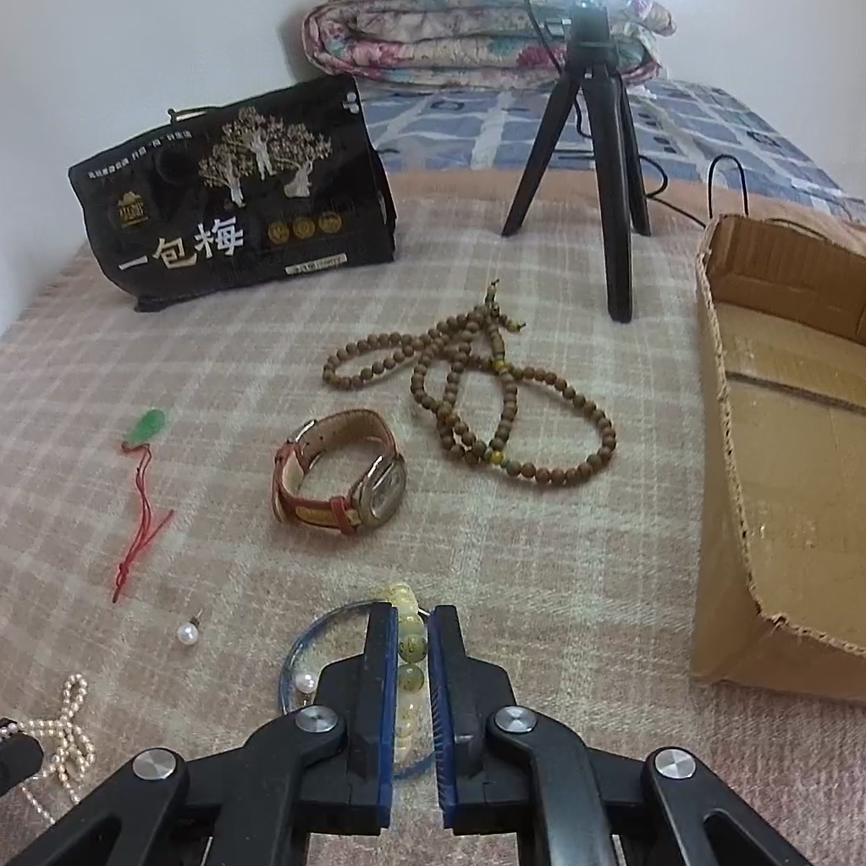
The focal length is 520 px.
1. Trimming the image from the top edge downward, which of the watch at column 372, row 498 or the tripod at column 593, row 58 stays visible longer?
the watch
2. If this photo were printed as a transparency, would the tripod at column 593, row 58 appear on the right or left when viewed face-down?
left
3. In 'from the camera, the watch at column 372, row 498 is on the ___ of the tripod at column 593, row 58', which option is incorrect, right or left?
right
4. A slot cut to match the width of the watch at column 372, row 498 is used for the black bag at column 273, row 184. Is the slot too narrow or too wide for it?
too narrow
